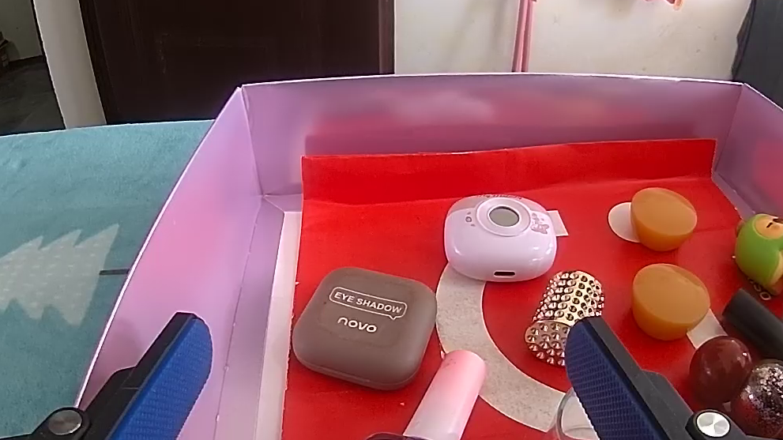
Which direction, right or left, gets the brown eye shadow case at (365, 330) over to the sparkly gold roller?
right
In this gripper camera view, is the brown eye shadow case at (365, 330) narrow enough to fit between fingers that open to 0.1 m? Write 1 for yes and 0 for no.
1
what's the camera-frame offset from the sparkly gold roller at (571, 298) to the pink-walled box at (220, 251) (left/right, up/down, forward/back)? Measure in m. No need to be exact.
left 0.14 m; up 0.02 m; forward 0.02 m
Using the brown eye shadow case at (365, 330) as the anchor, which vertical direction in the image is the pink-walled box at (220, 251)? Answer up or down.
up
